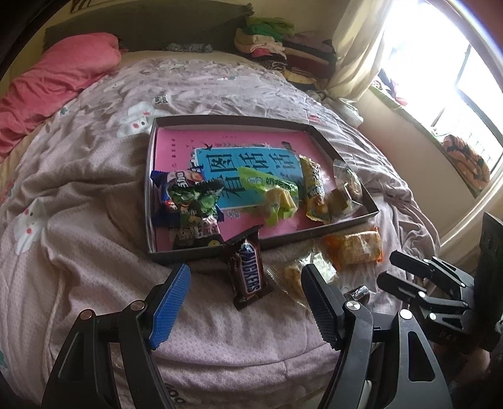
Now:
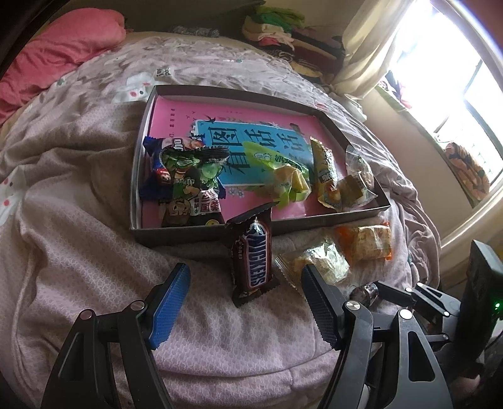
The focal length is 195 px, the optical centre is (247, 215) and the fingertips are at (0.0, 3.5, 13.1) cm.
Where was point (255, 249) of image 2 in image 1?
[247, 263]
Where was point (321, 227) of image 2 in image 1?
[309, 238]
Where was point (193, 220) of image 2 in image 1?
[198, 242]
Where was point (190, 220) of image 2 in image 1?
[195, 242]
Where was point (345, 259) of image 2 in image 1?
[332, 265]
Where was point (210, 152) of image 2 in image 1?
[207, 185]
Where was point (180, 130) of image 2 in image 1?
[181, 160]
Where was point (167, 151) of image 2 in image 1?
[172, 187]
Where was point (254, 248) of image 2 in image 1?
[246, 262]
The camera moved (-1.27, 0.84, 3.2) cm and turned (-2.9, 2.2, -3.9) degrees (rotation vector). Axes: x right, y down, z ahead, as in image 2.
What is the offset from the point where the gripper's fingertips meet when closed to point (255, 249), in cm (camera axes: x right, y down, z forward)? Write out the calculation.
In image 1: (247, 263)
Lens distortion: small
Corrected for the turn = (247, 263) rotated by (2.9, -2.2, 3.9) degrees = (237, 252)
Parallax in x = 237 − 255 = -18 px
Pixels from centre = 237 − 247 = -10 px
Depth = (focal length × move right − pixels from centre × move ahead) / parallax = (195 × (-1.27) − (-10) × 3.2) / (-18) = (-247.65 − (-32)) / (-18) = -215.65 / (-18) = 12.0 cm
Right of the camera = (x − centre x) × depth / focal length = (255 − 247) × 12.0 / 195 = 0.5 cm
Down from the camera = (y − centre y) × depth / focal length = (249 − 215) × 12.0 / 195 = 2.1 cm
Offset = (right, down, depth) − fingertips = (0.5, 2.1, 12.0) − (0.0, 3.5, 13.1) = (0.5, -1.4, -1.1) cm
Between the fingers? maybe
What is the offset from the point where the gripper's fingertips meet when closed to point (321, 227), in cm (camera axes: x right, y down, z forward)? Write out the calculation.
In image 1: (309, 238)
Lens distortion: small
Corrected for the turn = (309, 238) rotated by (2.9, -2.2, 3.9) degrees = (299, 232)
Parallax in x = 299 − 321 = -22 px
Pixels from centre = 299 − 247 = 52 px
Depth = (focal length × move right − pixels from centre × move ahead) / parallax = (195 × (-1.27) − 52 × 3.2) / (-22) = (-247.65 − 166.4) / (-22) = -414.05 / (-22) = 18.8 cm
Right of the camera ≈ 7.5 cm
Down from the camera ≈ 1.2 cm
Offset = (right, down, depth) − fingertips = (7.5, 1.2, 18.8) − (0.0, 3.5, 13.1) = (7.5, -2.3, 5.7) cm
Between the fingers? no
